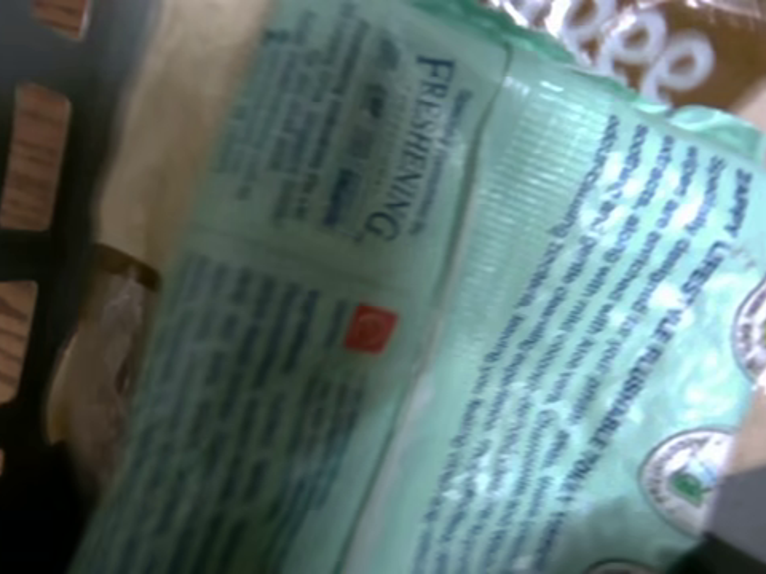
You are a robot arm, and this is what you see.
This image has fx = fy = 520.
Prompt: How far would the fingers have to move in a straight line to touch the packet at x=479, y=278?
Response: around 5 cm

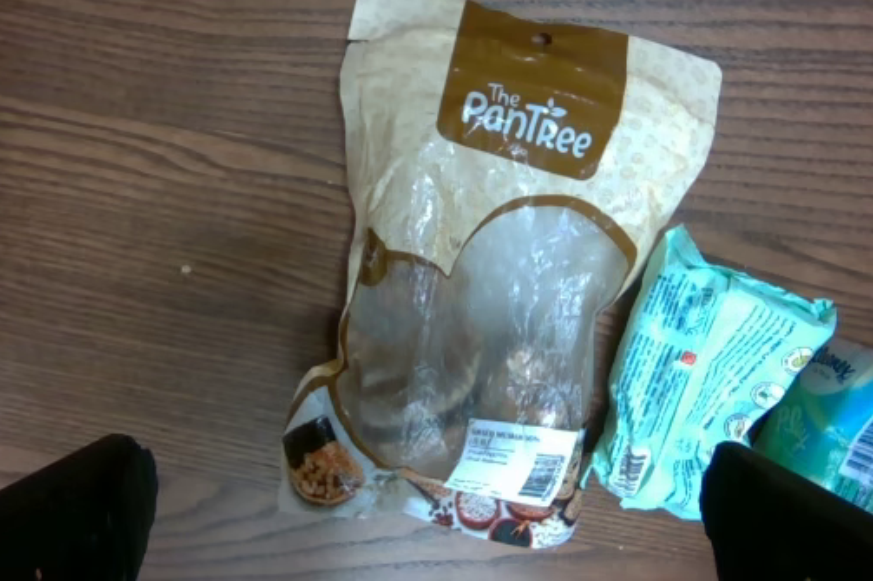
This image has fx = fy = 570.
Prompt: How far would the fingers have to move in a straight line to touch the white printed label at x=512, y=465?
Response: around 15 cm

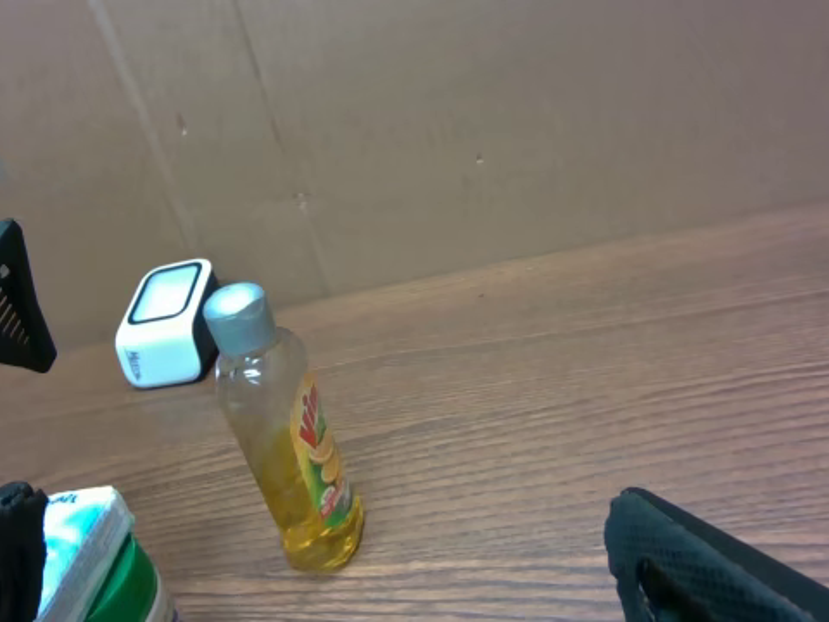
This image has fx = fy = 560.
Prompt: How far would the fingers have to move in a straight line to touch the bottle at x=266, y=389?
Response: around 18 cm

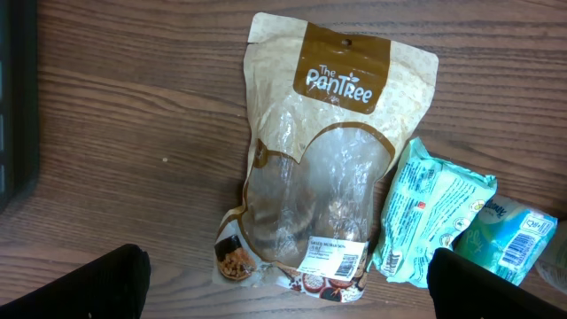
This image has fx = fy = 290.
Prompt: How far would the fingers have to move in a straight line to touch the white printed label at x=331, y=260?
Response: around 15 cm

